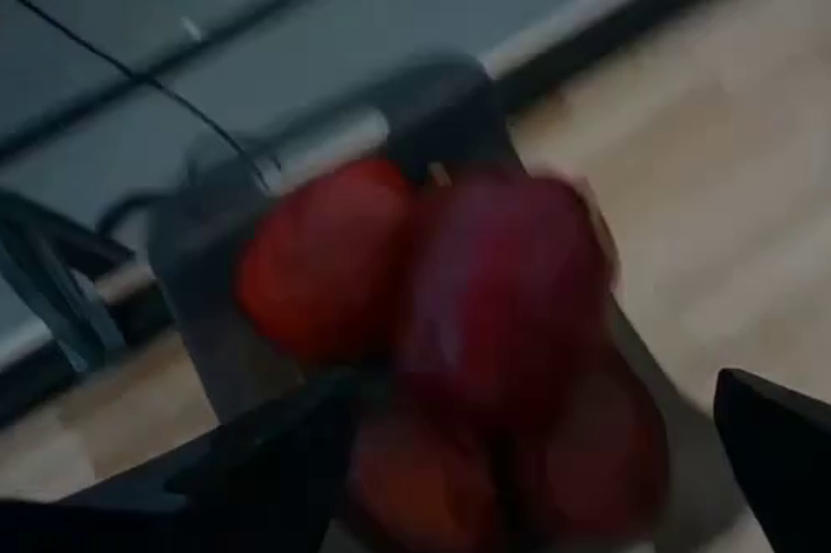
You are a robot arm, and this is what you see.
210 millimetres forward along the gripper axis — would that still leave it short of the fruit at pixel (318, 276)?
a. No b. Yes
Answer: a
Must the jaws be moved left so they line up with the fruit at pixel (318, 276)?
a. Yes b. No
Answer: a
